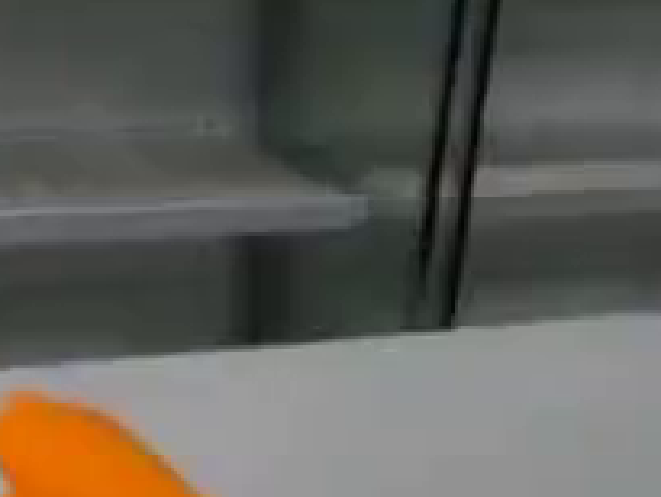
Range to pixel (488, 33)? Answer in a sentence.

Pixel (488, 33) lies at roughly 1.22 metres from the camera.

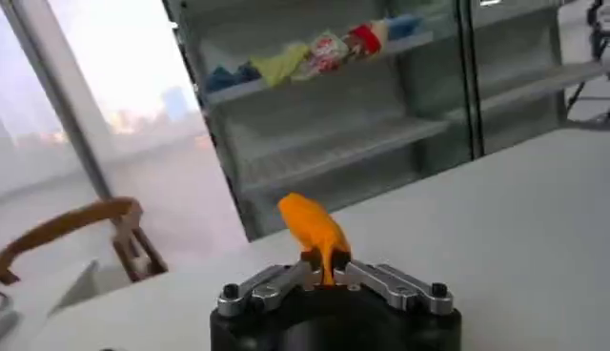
Range to pixel (114, 128)? Answer in a sentence.

Pixel (114, 128) lies at roughly 1.56 metres from the camera.

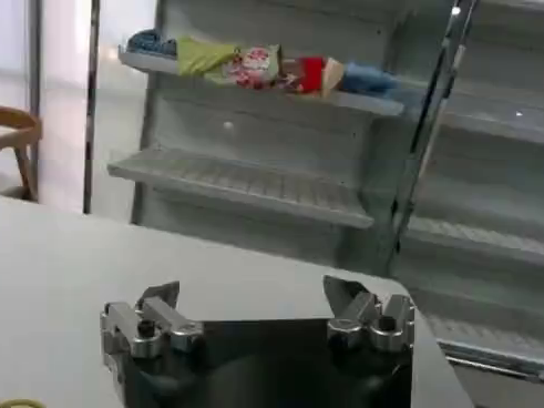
Range to pixel (494, 37)? Answer in a sentence.

Pixel (494, 37) lies at roughly 1.17 metres from the camera.

